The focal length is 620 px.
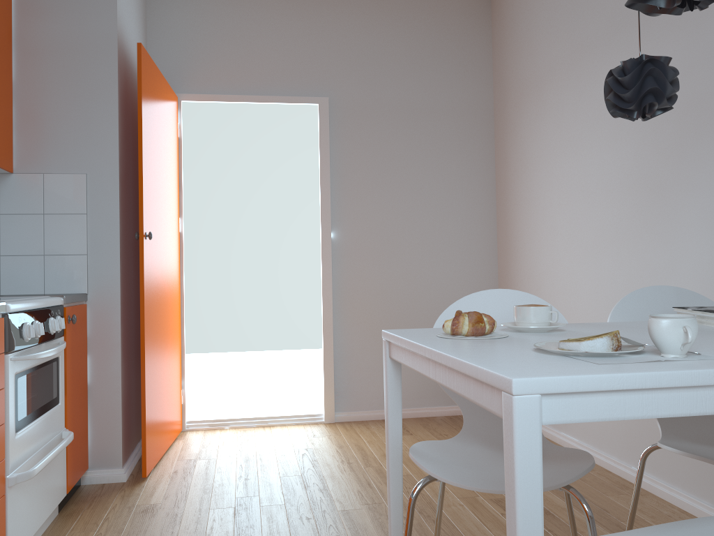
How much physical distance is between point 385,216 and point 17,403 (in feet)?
8.35

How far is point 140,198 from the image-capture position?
9.40 feet

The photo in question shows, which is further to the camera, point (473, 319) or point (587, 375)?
point (473, 319)

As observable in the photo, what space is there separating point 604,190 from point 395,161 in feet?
4.81

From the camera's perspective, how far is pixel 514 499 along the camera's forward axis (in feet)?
2.86

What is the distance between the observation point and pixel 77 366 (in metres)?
2.64

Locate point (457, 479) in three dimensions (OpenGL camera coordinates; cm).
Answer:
(27, -50, -140)

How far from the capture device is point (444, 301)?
4.04 m

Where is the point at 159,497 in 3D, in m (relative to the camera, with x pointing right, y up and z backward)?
(-0.76, -1.00, -2.61)

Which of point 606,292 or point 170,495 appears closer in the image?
point 170,495

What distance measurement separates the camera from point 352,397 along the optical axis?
3.93 m

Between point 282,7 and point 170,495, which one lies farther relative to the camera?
point 282,7

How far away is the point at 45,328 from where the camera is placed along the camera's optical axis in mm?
2182

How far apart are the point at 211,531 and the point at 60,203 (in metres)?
1.59

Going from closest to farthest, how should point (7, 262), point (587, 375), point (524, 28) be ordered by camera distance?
point (587, 375) → point (7, 262) → point (524, 28)

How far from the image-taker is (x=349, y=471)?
114 inches

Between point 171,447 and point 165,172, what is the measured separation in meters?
1.51

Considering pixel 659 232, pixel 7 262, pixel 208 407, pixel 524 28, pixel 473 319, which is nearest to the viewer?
pixel 473 319

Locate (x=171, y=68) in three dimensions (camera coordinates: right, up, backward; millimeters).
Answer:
(-1034, 1187, -3817)

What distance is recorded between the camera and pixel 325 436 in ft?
11.6

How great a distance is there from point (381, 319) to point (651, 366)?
303cm

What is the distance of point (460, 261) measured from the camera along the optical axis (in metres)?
4.07

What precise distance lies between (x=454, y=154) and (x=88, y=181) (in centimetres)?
230
